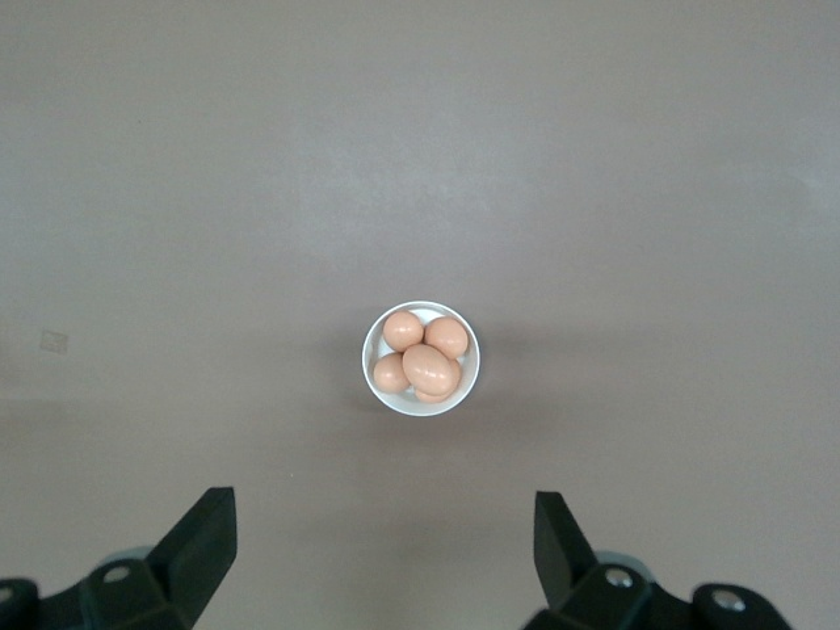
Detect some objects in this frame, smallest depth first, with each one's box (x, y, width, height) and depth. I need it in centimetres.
brown egg: [383, 311, 41, 41]; 50.8 cm
brown egg: [403, 344, 52, 52]; 50.9 cm
brown egg: [424, 316, 45, 44]; 51.0 cm
brown egg: [373, 353, 37, 41]; 51.4 cm
white bowl: [362, 301, 118, 115]; 53.8 cm

